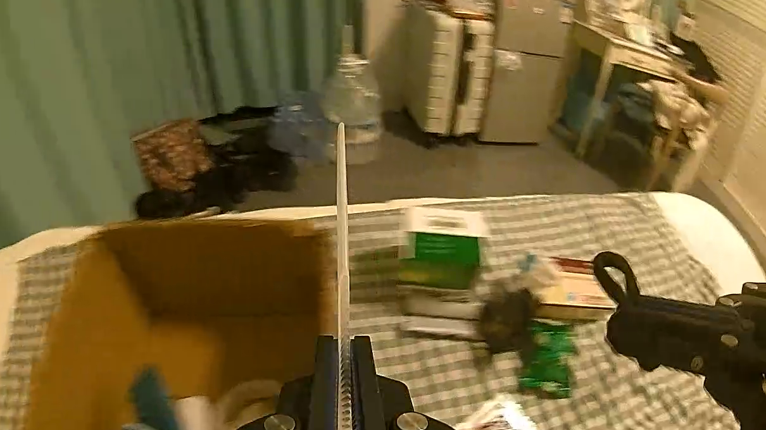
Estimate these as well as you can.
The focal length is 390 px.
Is the measured width of the box seen at (440, 248) above 0.14 m? Write 1 for yes and 0 for no.
0
Pretend the robot grabs the grey-and-white checked cloth seen at (623, 413) and brings it to the box seen at (440, 248). Does the gripper carry it left or right in the frame?
Left.
In this photo, which way must the grey-and-white checked cloth seen at (623, 413) travel vertically to reach the box seen at (440, 248): up or down?
Up.
